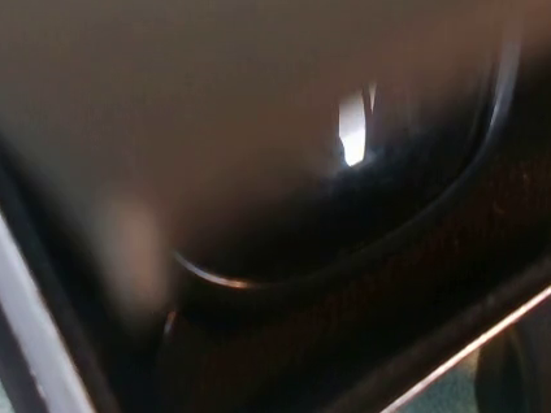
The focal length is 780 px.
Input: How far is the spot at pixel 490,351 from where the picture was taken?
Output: 4.4 inches.
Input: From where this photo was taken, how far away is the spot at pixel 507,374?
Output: 4.0 inches.
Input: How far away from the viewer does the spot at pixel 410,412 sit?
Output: 5.0 inches.
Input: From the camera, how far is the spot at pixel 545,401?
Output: 3.2 inches.
